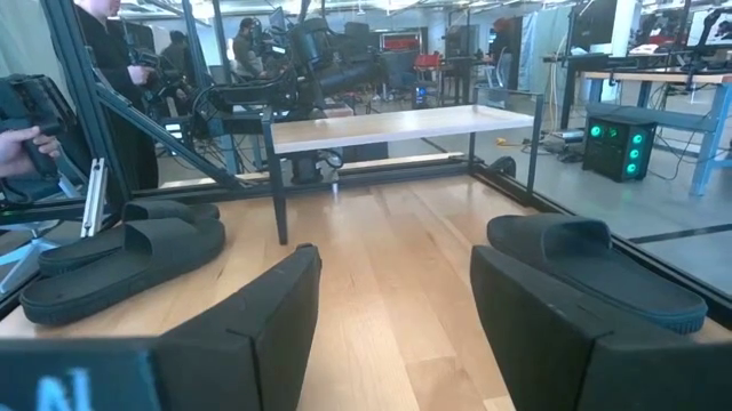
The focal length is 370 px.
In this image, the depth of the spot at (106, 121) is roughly 65 centimeters.
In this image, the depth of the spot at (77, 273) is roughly 45 centimeters.
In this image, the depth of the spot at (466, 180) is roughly 75 centimeters.
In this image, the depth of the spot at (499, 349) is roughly 9 centimeters.
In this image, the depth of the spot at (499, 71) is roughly 410 centimeters.
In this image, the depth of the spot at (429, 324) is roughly 36 centimeters.
